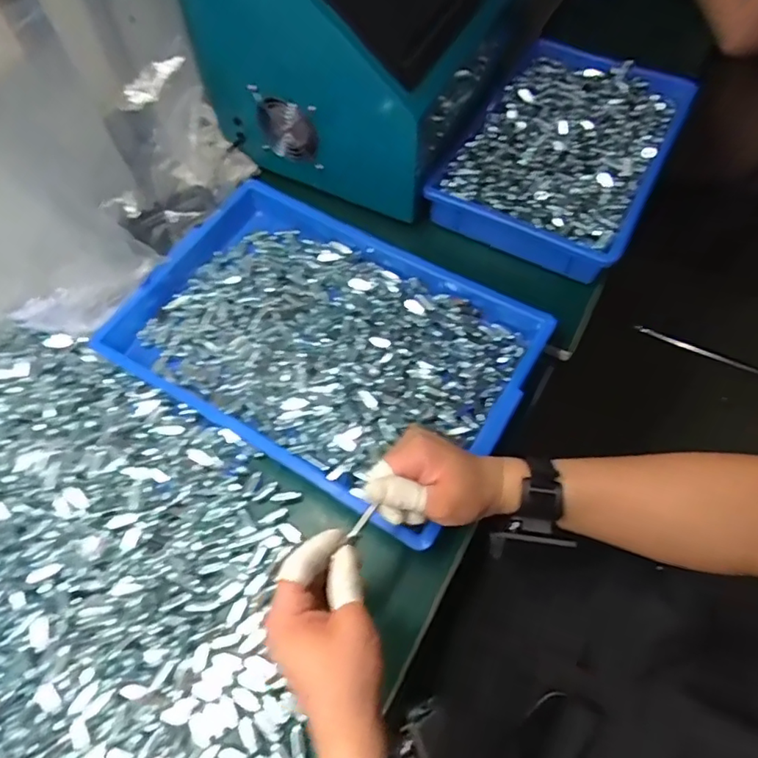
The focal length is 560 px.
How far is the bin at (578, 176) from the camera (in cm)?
74.3
